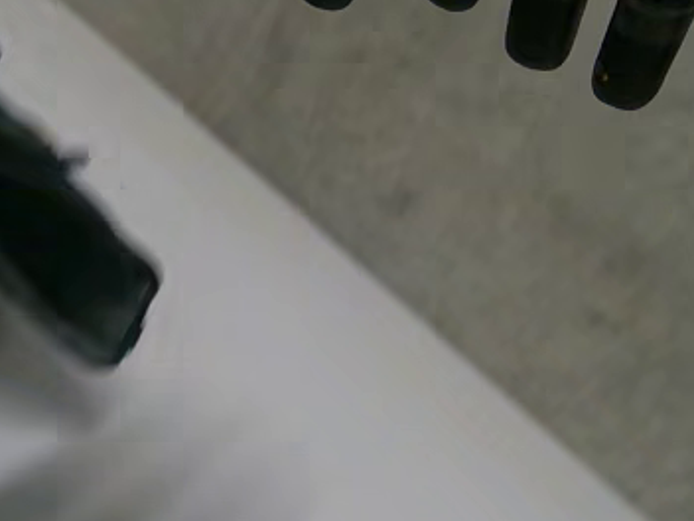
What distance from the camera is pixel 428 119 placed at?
0.705 meters

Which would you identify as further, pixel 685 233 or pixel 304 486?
pixel 685 233

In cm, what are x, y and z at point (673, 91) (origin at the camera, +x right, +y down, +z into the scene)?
(26.5, -13.7, 64.9)

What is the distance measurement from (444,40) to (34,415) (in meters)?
0.499

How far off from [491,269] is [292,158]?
213mm

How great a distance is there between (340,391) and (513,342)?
253mm

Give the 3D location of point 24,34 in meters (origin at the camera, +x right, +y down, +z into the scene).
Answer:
(-0.278, -0.195, 0.658)

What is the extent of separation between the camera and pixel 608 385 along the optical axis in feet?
2.294

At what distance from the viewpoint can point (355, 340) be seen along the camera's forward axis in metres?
0.602

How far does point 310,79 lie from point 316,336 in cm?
27.9

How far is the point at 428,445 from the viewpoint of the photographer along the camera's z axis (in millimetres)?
541

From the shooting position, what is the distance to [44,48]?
0.664m

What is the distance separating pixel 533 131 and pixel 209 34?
0.318 meters

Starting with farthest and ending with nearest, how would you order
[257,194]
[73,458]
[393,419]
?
[257,194], [393,419], [73,458]

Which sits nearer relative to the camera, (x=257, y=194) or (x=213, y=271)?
(x=213, y=271)

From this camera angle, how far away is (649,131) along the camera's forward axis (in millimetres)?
658

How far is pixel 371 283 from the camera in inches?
28.45

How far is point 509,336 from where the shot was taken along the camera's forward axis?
71.6 centimetres

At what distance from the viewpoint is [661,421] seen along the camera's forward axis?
0.692m

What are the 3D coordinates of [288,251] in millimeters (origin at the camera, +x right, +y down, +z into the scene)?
(-50, -7, 659)

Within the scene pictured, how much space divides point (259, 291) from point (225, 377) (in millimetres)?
129

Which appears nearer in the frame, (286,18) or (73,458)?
(73,458)

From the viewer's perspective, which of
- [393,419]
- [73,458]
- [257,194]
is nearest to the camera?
[73,458]
